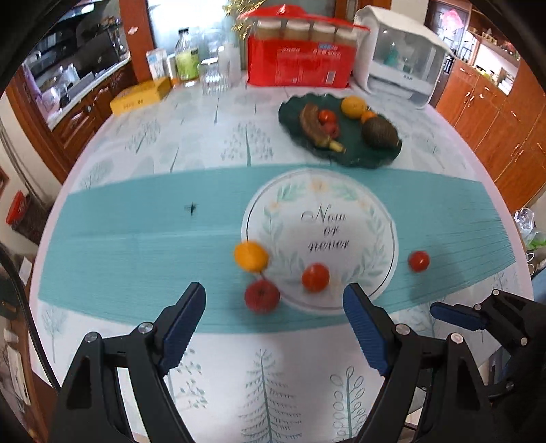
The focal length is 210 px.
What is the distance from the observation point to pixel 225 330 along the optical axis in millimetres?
191

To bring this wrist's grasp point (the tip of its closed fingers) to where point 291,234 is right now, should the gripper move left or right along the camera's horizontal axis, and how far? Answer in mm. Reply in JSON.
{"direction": "right", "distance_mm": 23}

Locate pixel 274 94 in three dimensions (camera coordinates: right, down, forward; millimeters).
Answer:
(7, -328, 429)

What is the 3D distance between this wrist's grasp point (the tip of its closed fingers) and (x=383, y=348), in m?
0.081

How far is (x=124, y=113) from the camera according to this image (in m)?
0.427

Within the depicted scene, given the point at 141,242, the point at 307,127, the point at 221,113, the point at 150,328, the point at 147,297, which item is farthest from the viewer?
the point at 221,113

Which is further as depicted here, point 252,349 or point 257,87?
point 257,87

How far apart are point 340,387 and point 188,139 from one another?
1.417 feet

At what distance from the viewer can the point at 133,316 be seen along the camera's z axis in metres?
0.189

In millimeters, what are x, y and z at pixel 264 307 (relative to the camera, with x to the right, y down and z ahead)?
(-6, 70, 182)

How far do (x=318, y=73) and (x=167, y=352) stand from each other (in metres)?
0.603

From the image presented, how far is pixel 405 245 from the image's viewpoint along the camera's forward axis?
9.45 inches

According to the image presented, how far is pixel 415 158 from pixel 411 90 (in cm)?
31.7

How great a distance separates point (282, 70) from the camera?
40.8cm

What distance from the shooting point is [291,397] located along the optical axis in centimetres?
15.7

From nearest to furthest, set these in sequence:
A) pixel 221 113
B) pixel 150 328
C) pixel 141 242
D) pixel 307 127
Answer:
1. pixel 150 328
2. pixel 141 242
3. pixel 307 127
4. pixel 221 113

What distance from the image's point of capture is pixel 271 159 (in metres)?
0.307

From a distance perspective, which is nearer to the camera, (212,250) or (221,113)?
(212,250)

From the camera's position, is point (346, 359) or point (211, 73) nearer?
point (346, 359)

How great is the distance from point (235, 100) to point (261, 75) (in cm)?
10.6

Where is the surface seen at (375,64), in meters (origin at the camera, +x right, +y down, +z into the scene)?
(0.276, -0.444, 0.376)

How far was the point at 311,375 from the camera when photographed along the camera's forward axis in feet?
0.554

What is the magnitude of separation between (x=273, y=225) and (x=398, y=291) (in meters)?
0.174

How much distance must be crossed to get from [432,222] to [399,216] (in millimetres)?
69

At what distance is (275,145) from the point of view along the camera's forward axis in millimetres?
325

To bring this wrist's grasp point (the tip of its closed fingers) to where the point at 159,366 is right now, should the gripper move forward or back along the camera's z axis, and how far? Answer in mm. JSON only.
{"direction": "back", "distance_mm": 74}

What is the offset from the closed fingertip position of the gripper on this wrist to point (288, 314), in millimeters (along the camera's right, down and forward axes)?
(18, 50, 70)
